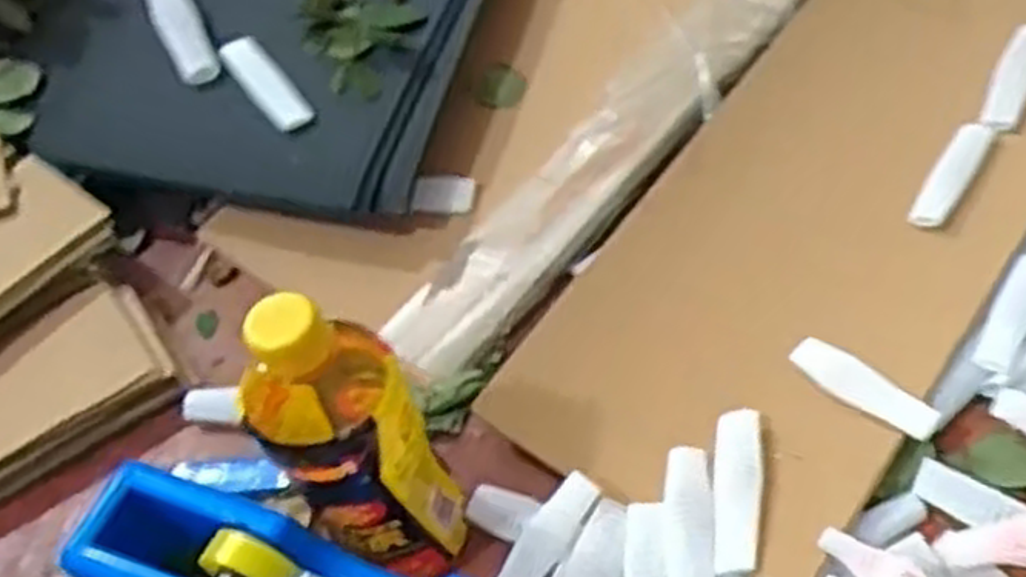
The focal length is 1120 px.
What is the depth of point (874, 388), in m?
0.595
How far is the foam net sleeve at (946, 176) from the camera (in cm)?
69.0
